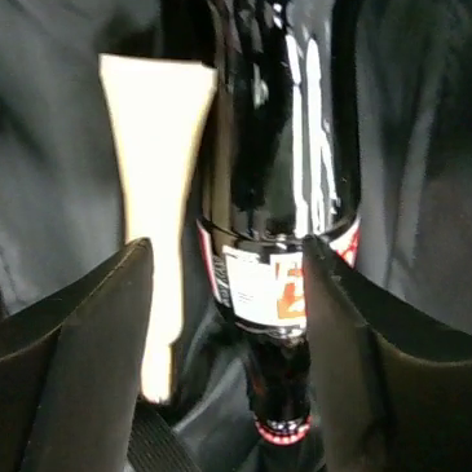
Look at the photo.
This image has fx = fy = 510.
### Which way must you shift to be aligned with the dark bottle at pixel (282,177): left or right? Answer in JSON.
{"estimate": "right"}

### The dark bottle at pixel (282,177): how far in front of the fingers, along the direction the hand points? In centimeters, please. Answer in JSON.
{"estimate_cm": 2.2}

